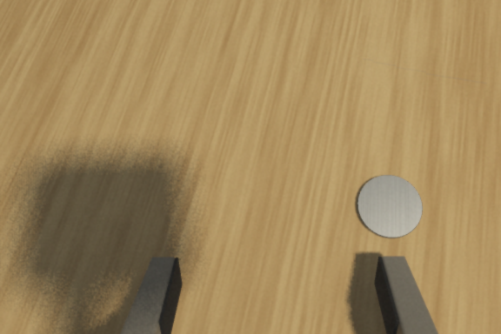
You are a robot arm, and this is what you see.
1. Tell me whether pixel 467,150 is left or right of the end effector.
That's right.
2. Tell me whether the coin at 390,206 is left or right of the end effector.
That's right.
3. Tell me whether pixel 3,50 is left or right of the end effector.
That's left.
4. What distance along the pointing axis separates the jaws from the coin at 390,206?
0.8 inches forward.
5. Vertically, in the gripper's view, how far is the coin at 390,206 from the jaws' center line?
That's 0.3 inches up, gripper frame.
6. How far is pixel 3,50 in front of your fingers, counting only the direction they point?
Approx. 3.3 inches.
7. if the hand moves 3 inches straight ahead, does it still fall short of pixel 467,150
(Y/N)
N
